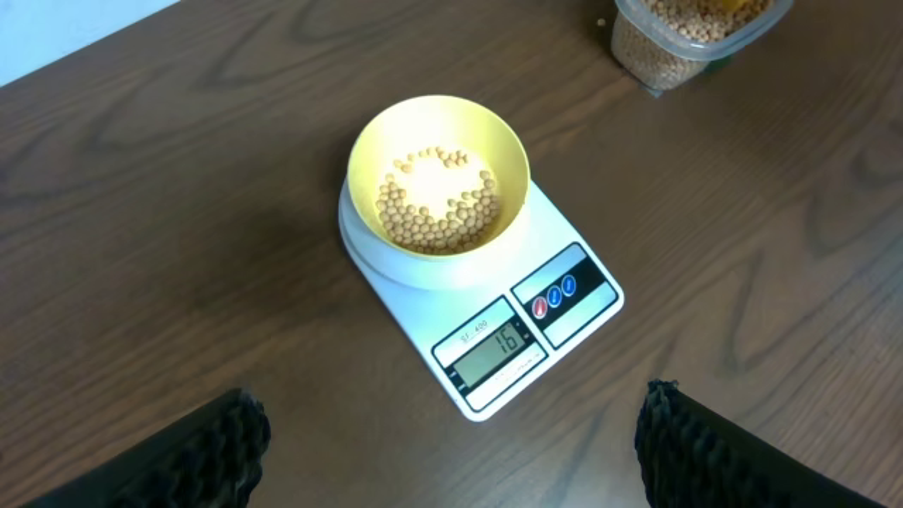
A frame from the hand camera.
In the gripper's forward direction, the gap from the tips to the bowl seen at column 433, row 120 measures 27.0 centimeters.
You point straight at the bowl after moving 1.5 centimeters to the left and 1.4 centimeters up.
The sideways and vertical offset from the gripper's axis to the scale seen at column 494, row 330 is 2.9 centimeters to the right and 12.3 centimeters down.
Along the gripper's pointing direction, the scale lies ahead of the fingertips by 20.3 centimeters.
